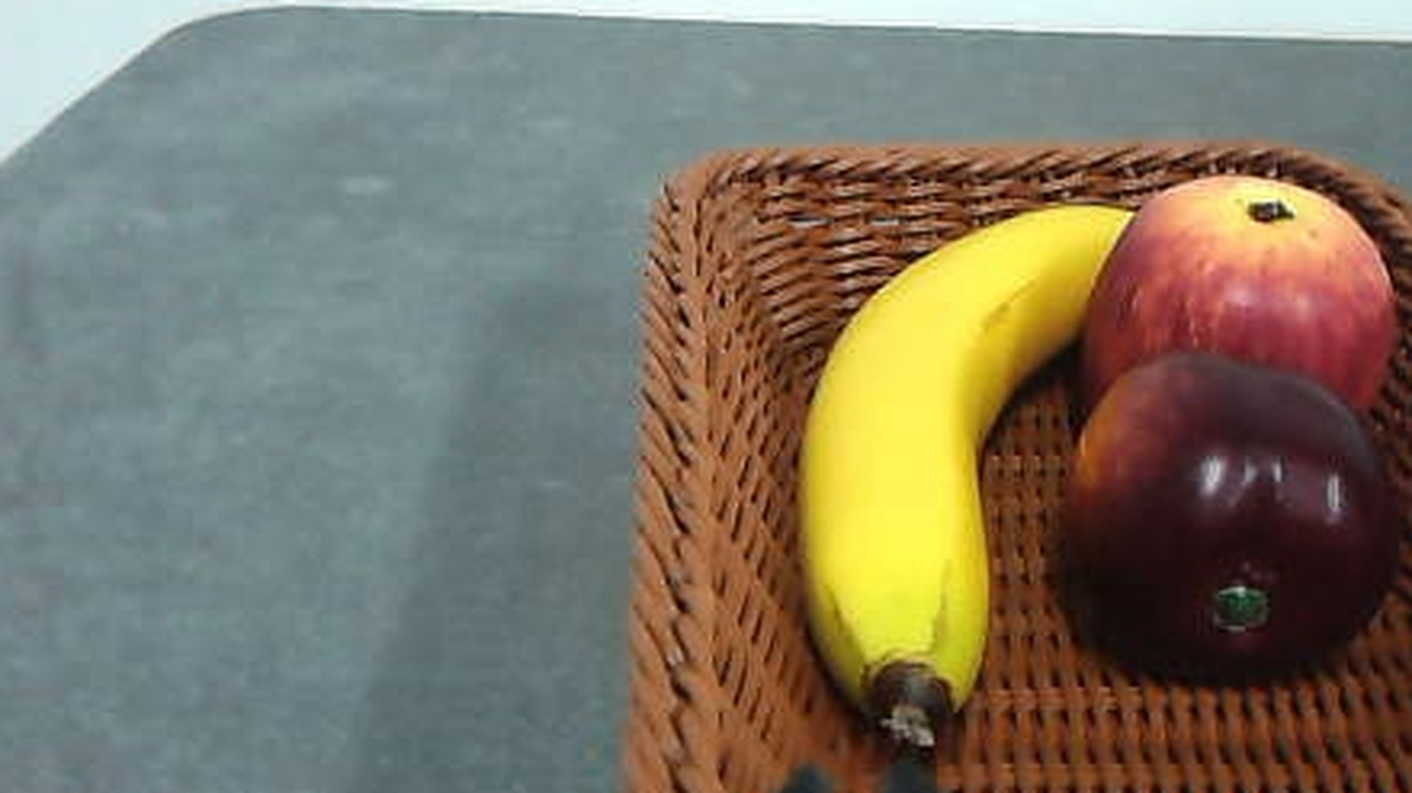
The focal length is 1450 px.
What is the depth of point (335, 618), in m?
0.326
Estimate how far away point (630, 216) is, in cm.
51.4
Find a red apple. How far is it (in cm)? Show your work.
Position in the image: (1243, 274)
Edges: (1096, 283), (1397, 298)
Apparent span = sqrt((1397 - 1096)**2 + (298 - 283)**2) = 301 px
True span ~ 6.8 cm
Distance = focal length * true span / apparent span = 1450 * 6.8 / 301 = 32.8 cm
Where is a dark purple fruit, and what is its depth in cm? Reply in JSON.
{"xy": [1227, 505], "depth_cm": 27.3}
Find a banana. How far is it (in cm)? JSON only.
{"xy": [903, 460], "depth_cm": 29.0}
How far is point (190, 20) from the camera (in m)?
0.695
